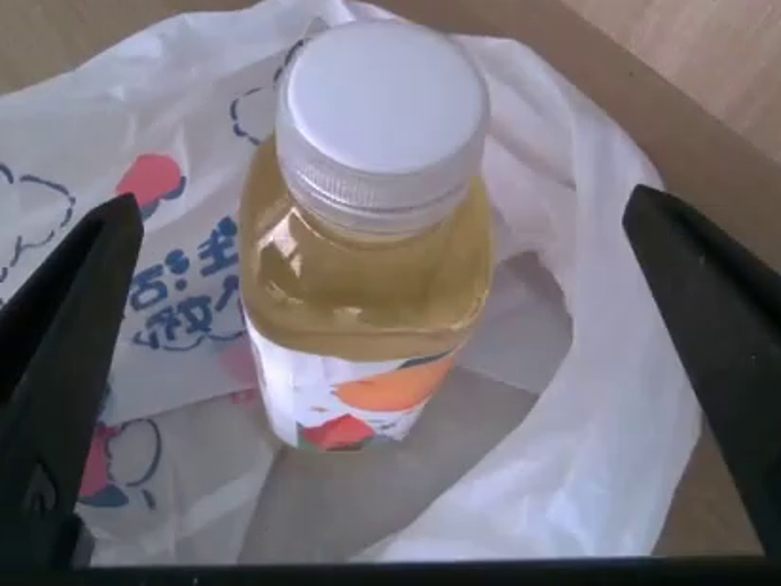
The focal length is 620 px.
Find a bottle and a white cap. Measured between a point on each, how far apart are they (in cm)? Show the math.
Bottle: pixel (364, 203), depth ≈ 10.5 cm
White cap: pixel (381, 101), depth ≈ 10.4 cm
Difference in the image plane ≈ 1.7 cm
Depth difference = 10.5 - 10.4 = 0.1 cm
Total distance = sqrt(difference in the image plane^2 + depth difference^2) = sqrt(1.7^2 + 0.1^2) = 1.7 cm
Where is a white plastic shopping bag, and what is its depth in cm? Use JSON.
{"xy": [543, 475], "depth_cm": 18.0}
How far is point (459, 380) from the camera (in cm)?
25.8
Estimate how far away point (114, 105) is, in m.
0.200
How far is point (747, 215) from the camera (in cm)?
30.9
